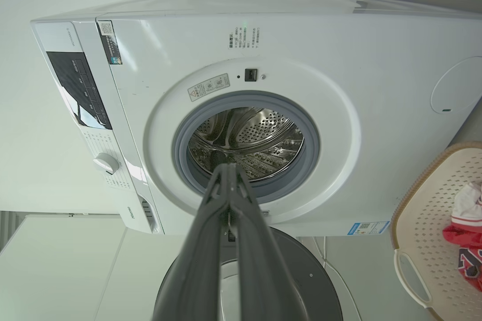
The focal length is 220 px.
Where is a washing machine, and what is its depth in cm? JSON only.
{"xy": [322, 92], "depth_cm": 41.6}
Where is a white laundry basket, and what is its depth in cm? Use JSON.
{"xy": [470, 161], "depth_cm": 37.1}
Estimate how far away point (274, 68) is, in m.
0.390
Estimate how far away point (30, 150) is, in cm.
118.0
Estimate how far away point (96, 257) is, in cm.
134.1
